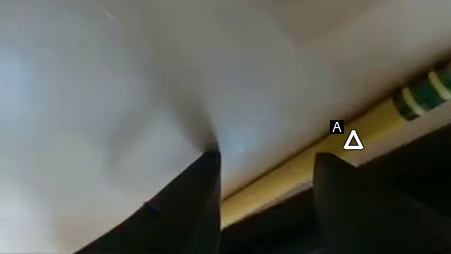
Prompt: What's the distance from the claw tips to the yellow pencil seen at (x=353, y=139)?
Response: 2.3 centimeters

